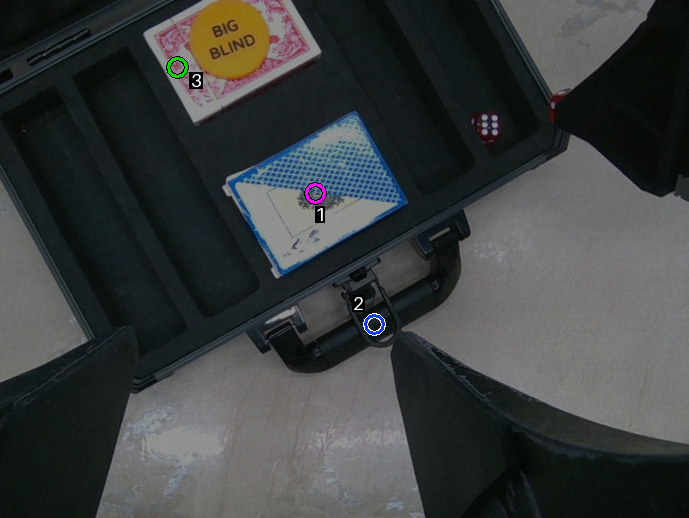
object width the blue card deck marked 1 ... 2.5 inches
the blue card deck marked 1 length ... 3.5 inches
